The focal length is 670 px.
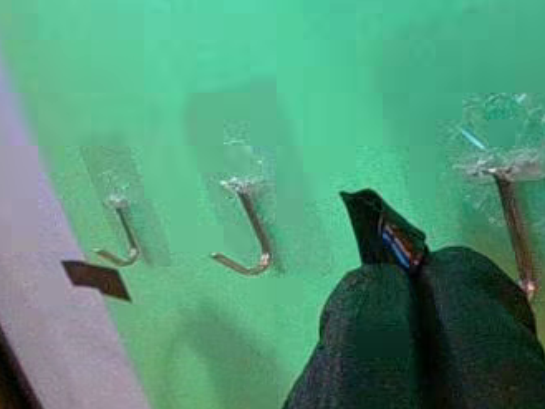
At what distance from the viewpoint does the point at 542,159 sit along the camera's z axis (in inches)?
3.92

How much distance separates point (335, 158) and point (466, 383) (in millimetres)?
82

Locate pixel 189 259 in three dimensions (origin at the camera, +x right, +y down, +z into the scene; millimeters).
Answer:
(-27, 18, 231)

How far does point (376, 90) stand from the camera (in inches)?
4.84

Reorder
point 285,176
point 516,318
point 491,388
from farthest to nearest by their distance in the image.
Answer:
1. point 285,176
2. point 516,318
3. point 491,388

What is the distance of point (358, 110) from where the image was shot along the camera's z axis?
0.129 metres

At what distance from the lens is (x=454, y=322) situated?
7.7cm

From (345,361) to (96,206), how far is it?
0.241 metres

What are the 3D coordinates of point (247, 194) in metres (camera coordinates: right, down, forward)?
(-0.006, -0.003, 0.178)

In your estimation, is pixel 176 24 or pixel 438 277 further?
pixel 176 24

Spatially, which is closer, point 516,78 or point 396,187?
point 516,78

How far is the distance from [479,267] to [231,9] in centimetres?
8.6

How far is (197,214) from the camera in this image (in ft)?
0.684

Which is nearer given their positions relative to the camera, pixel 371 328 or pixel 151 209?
pixel 371 328

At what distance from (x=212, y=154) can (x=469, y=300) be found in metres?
0.113

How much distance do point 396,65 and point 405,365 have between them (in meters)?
0.065

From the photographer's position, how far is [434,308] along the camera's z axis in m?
0.083

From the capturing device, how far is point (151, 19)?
0.182 meters

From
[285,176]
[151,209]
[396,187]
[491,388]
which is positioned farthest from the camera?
[151,209]

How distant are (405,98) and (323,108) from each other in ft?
0.081

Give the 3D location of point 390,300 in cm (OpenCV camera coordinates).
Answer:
(1.4, 1.2, 8.0)

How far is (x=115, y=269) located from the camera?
314 millimetres

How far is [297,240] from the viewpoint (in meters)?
0.167
